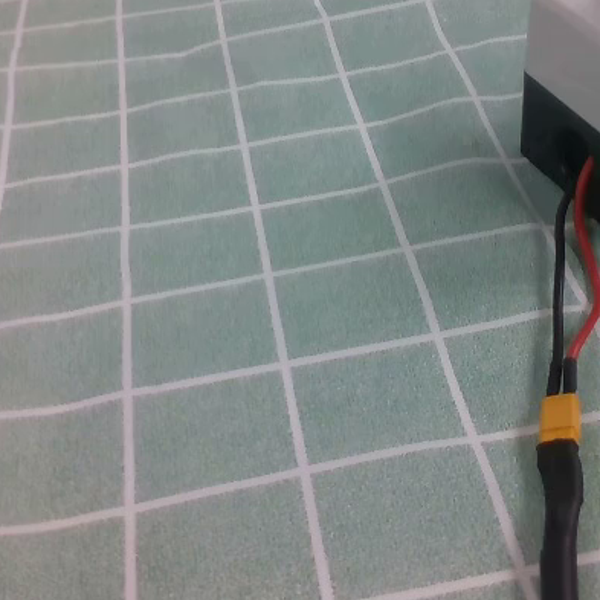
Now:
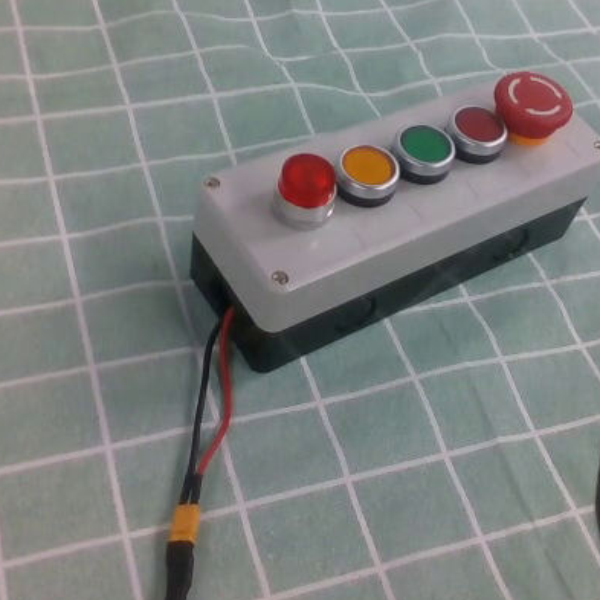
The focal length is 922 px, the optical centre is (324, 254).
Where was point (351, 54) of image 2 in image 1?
out of view
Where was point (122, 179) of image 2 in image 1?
[426, 66]
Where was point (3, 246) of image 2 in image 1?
[292, 138]
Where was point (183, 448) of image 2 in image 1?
[542, 335]
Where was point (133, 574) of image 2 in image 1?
[491, 487]
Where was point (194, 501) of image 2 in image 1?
[570, 391]
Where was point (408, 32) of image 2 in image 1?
out of view
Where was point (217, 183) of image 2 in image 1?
out of view
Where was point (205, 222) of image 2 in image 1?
[546, 35]
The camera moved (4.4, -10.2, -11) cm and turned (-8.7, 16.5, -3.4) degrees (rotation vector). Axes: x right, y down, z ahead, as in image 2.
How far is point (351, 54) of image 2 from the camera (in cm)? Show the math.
In image 1: out of view, so can't triangulate
Depth by eye ≈ 58.4 cm
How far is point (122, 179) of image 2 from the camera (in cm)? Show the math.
In image 1: (426, 66)
Lens distortion: small
Without the rotation = (426, 66) rotated by (8.7, -16.5, 3.4) degrees = (173, -90)
Shift in y = -90 - 179 = -269 px
Pixels from centre = -90 - 254 = -344 px
Depth = (focal length × move down - pixels from centre × move ahead) / shift = (922 × (-10.2) - (-344) × (-11)) / (-269) = (-9404.4 - 3784) / (-269) = -13188.4 / (-269) = 49.0 cm
